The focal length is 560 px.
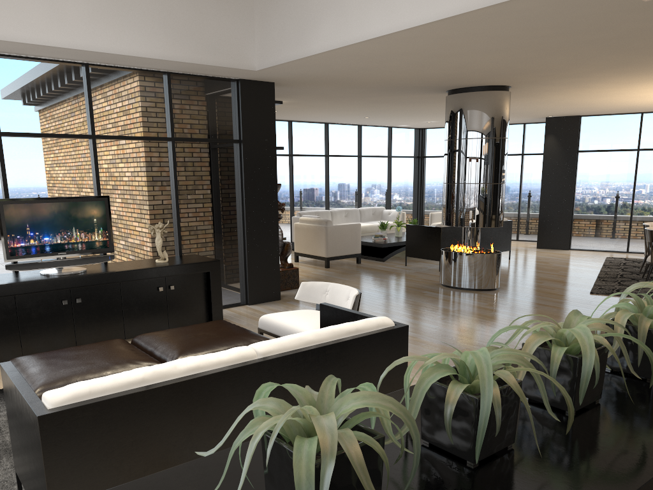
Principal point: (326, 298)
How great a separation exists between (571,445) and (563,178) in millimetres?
11760

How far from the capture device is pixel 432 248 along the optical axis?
958 cm

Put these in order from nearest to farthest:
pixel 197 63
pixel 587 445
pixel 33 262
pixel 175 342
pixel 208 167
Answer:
pixel 587 445
pixel 175 342
pixel 33 262
pixel 197 63
pixel 208 167

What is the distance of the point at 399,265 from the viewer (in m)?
10.2

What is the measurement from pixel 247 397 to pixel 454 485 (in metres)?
1.79

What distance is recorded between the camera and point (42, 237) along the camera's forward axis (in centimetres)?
522

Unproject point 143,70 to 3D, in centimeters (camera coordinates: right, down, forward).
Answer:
(-194, -242, 596)

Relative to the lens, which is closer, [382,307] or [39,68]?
[39,68]

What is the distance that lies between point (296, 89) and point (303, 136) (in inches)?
187

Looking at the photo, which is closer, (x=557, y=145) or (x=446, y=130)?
(x=446, y=130)

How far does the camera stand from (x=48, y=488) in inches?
86.8

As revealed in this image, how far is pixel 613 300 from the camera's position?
23.8 ft

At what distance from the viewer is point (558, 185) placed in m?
11.8

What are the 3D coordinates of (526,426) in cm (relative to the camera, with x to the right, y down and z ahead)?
(46, 29, 128)

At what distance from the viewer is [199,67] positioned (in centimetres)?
593

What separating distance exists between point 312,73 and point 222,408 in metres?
4.80

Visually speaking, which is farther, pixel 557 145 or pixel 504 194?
pixel 557 145

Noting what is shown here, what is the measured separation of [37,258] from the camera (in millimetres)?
5228

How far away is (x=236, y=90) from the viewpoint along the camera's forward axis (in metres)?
6.66

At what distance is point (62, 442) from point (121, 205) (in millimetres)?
4361

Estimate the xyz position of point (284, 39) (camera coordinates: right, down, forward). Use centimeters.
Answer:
(-42, -260, 564)

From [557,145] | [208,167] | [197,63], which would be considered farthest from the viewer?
[557,145]

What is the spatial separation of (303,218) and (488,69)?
16.0 ft
